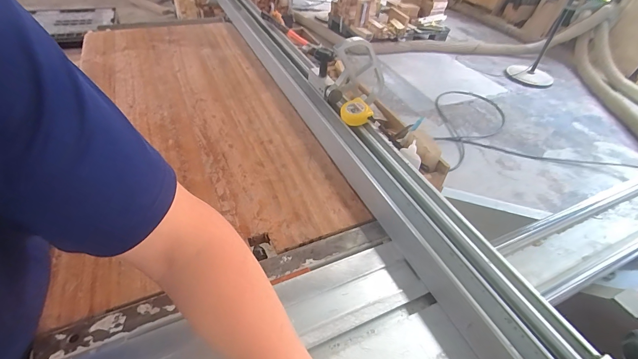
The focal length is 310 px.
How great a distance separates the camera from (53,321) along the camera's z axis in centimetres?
40.9

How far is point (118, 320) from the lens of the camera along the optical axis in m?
0.415

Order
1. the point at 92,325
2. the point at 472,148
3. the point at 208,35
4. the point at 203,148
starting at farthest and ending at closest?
the point at 472,148 > the point at 208,35 > the point at 203,148 > the point at 92,325

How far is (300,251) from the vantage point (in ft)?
1.675

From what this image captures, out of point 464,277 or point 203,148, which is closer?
point 464,277

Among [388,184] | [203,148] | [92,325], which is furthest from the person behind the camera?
[203,148]

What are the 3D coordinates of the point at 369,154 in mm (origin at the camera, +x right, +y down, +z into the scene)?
(98, -48, 604)

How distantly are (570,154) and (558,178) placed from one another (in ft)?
1.158

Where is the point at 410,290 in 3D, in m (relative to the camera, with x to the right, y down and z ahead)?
(0.139, 0.168, 0.475)

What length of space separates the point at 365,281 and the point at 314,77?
0.496 meters

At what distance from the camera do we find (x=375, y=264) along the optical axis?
0.502m

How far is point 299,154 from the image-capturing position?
0.688 metres

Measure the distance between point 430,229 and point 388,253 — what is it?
84mm

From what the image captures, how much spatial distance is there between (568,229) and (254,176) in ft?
2.417

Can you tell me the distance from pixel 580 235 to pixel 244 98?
89.2cm

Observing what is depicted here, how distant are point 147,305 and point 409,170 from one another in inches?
18.15

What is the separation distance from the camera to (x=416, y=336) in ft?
1.401

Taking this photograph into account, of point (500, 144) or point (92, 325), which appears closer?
point (92, 325)

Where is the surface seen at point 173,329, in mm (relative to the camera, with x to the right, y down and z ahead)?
(-188, 195, 406)

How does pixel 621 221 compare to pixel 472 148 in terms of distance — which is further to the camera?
pixel 472 148

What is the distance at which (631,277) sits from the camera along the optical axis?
0.846 m

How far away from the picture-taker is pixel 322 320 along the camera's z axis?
0.434 metres

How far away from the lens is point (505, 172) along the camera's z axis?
210.3 centimetres
